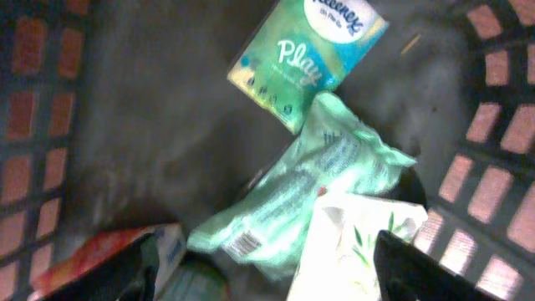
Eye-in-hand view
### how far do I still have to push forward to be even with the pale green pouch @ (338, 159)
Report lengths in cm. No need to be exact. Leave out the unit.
6

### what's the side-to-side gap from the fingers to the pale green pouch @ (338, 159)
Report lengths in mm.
right 38

